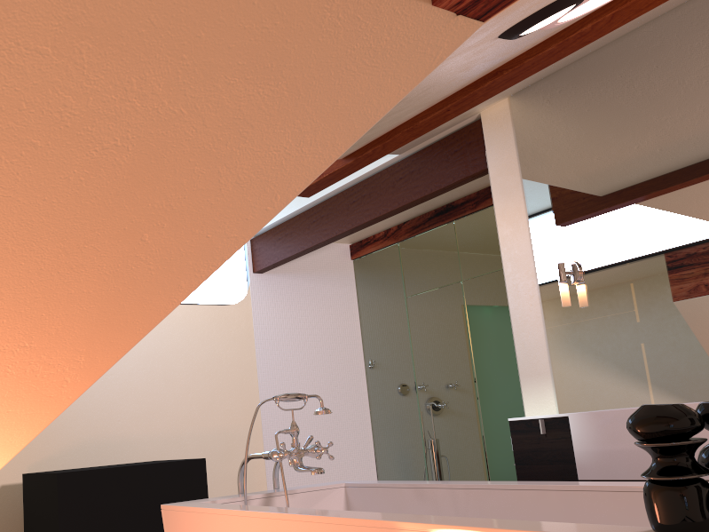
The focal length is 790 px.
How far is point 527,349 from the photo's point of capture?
4.00 m

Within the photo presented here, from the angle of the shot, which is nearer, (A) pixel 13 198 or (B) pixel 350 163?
(A) pixel 13 198

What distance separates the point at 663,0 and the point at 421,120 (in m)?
1.02

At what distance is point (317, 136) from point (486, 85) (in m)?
1.56

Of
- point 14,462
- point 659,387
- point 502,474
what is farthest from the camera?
point 502,474

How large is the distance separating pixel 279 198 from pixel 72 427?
437 cm

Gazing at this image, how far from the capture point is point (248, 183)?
1.51 meters

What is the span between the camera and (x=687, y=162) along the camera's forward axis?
11.0 ft

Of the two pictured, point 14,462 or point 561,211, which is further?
point 14,462

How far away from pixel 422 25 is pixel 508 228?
286cm

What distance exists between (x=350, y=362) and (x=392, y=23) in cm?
559

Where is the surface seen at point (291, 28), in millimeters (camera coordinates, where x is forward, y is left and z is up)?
(1298, 102, 383)

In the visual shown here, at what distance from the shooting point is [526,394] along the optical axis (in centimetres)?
399

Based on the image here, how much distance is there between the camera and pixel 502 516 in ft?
7.87

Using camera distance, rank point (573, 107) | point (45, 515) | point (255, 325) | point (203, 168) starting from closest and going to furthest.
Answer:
point (203, 168), point (573, 107), point (45, 515), point (255, 325)

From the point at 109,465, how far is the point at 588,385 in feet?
9.96

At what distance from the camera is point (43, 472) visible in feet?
15.7

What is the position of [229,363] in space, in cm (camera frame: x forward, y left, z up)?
(616, 99, -77)

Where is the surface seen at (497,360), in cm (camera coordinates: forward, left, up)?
(560, -102, -67)

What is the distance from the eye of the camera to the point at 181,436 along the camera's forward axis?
5.79 m

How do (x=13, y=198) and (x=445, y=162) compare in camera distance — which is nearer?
(x=13, y=198)

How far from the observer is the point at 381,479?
665 cm

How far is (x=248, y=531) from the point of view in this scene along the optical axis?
89.5 inches
